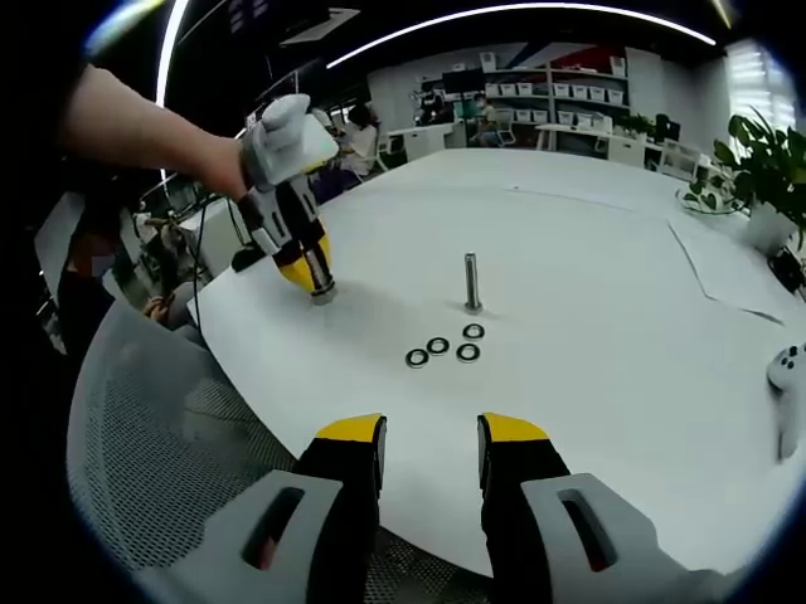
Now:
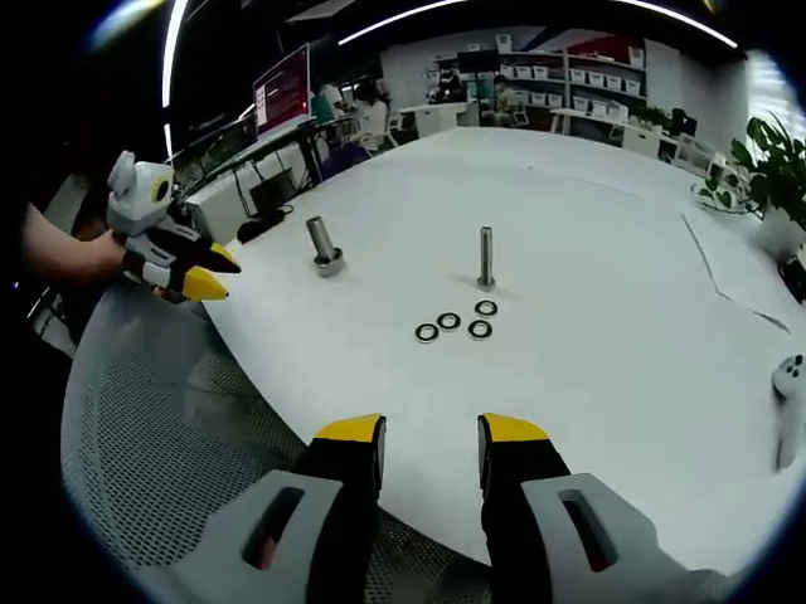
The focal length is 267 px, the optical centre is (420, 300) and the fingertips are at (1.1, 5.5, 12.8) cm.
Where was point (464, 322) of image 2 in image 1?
[452, 346]
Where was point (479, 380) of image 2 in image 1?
[470, 400]
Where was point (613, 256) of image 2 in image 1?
[599, 270]
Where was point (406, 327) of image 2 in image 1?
[397, 353]
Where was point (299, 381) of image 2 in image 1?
[294, 405]
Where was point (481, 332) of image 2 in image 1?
[469, 354]
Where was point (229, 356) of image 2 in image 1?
[226, 382]
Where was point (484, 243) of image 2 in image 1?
[469, 269]
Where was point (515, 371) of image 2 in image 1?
[504, 390]
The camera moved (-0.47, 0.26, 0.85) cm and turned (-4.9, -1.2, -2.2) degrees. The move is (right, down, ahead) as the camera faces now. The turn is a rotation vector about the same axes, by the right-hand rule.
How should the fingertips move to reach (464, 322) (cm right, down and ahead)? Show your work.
Same point in image 1: (452, 346)
Lens distortion: small
With the camera's turn undone = (452, 346) rotated by (4.9, 1.2, 2.2) degrees = (456, 324)
Disparity in x = 456 - 464 = -8 px, too small to triangulate
Estimated depth ~ 21.7 cm
Right of the camera = (x - centre x) * depth / focal length = (464 - 420) * 21.7 / 267 = 3.6 cm
Down from the camera = (y - centre y) * depth / focal length = (322 - 300) * 21.7 / 267 = 1.8 cm
Offset = (right, down, depth) - fingertips = (3.6, 1.8, 21.7) - (1.1, 5.5, 12.8) = (2.5, -3.7, 8.9) cm
Between the fingers? no
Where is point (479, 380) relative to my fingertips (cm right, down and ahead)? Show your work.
Same point in image 1: (470, 400)
Lens distortion: small
With the camera's turn undone = (470, 400) rotated by (4.9, 1.2, 2.2) degrees = (471, 377)
Disparity in x = 471 - 479 = -8 px, too small to triangulate
Estimated depth ~ 17.7 cm
Right of the camera ~ 4.1 cm
Down from the camera ~ 5.6 cm
Offset = (right, down, depth) - fingertips = (4.1, 5.6, 17.7) - (1.1, 5.5, 12.8) = (3.0, 0.1, 4.9) cm
Between the fingers? no
